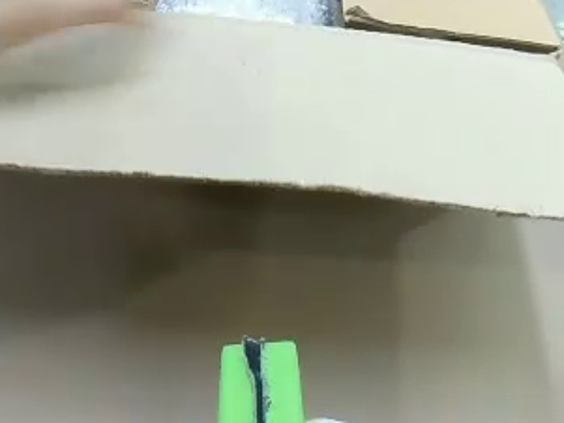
closer to viewer point (38, 337) vs point (225, 171): Point (225, 171).
point (237, 42) distance from lens: 317 mm.
point (255, 304) distance to camera: 347 mm.
depth of point (237, 216): 383 mm.
point (311, 375) depth estimate: 326 mm.
